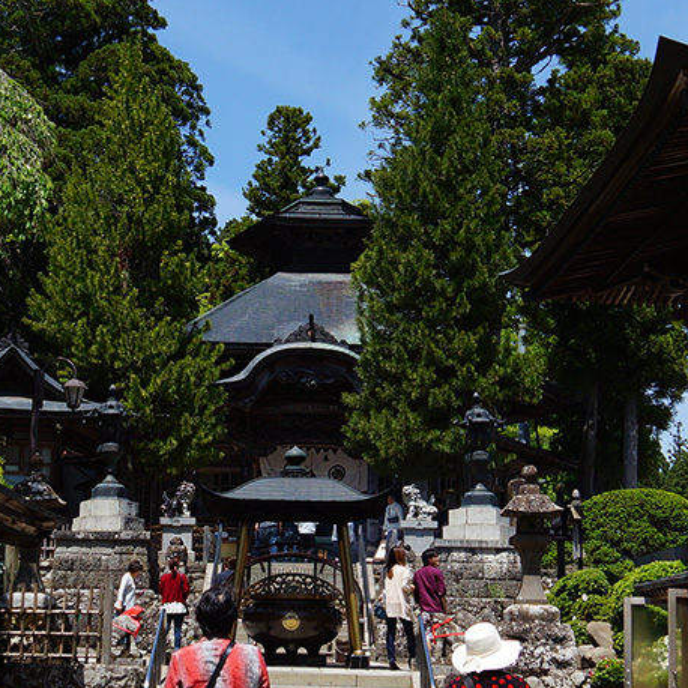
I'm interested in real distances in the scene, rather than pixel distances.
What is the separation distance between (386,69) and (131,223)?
11.4m

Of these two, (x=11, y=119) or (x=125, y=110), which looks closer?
(x=11, y=119)

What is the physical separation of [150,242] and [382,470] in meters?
7.69

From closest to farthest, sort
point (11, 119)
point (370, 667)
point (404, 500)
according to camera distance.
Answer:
point (11, 119) → point (370, 667) → point (404, 500)

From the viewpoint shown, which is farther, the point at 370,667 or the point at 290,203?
the point at 290,203

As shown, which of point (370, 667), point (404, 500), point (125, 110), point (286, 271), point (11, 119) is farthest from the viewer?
point (286, 271)

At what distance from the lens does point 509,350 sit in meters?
26.9

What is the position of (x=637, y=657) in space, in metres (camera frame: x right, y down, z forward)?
(2.56, 2.73, 10.59)

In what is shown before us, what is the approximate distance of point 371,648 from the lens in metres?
20.2

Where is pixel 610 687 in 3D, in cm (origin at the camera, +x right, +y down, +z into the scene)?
(303, 391, 1381)

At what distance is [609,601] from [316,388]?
624 inches

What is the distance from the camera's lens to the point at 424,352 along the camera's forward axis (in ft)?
84.8

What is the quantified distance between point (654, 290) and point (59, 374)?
1970 cm

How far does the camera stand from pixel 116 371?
2750 cm

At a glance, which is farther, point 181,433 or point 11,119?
point 181,433

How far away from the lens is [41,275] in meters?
29.4

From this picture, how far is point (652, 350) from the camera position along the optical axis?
89.2 ft

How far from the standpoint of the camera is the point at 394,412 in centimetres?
2605

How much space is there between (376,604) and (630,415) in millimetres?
11475

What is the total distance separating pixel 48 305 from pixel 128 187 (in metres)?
3.36

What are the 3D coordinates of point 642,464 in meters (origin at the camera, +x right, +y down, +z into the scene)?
(7.82, 3.18, 32.12)

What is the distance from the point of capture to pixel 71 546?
19550 millimetres

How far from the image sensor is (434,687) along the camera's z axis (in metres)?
13.8
